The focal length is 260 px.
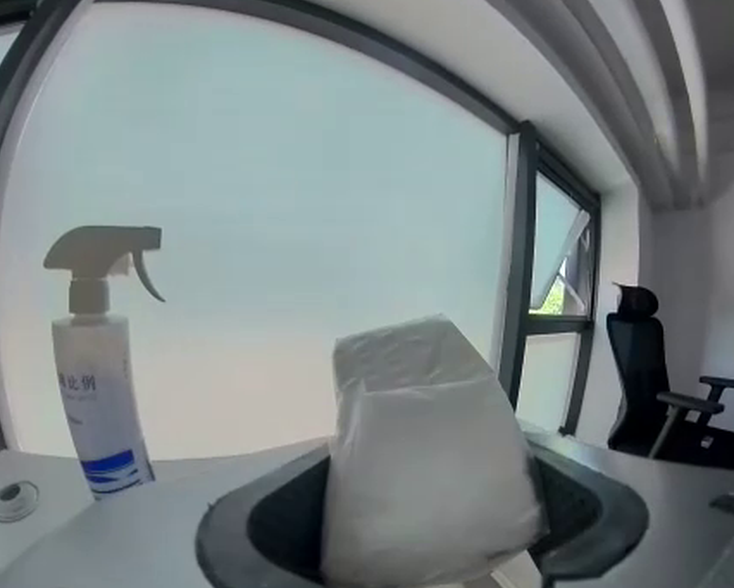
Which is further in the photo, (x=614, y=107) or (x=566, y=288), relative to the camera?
(x=566, y=288)

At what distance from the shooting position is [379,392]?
0.317 ft

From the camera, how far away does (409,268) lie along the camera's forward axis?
30.61 inches

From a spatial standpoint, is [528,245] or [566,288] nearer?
[528,245]

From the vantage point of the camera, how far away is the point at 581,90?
640mm

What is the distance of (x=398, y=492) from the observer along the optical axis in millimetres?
74

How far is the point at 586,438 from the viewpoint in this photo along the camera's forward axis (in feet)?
3.661

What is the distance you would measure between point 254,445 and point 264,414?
0.295ft

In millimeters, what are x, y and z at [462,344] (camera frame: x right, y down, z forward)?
(38, 20, 99)

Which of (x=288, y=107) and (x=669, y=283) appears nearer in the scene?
(x=288, y=107)

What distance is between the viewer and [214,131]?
0.547 metres

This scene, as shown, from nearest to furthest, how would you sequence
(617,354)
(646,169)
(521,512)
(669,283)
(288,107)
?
(521,512)
(288,107)
(617,354)
(646,169)
(669,283)

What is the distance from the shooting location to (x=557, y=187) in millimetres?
1092

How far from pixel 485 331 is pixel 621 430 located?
0.705 m

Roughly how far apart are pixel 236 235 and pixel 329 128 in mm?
370

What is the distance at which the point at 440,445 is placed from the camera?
0.248 feet

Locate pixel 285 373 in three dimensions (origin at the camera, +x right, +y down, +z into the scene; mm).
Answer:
(-209, 194, 642)

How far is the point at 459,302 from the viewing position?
86.9cm

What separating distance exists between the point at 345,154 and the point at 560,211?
130.3 centimetres

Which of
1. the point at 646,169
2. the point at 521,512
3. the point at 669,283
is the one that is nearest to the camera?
the point at 521,512

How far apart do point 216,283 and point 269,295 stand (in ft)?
0.405

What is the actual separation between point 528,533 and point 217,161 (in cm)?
75.1

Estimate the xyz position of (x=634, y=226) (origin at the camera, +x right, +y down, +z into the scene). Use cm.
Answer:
(151.8, -43.1, 99.1)
